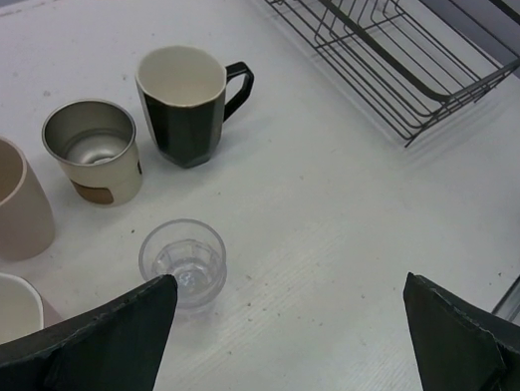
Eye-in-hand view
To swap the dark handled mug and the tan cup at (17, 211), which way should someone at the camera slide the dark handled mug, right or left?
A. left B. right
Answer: A
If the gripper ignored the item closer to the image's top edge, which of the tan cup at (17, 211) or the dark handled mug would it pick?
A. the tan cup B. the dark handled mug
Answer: A
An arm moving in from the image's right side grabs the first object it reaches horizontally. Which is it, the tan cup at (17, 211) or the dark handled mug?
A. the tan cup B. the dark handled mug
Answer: B
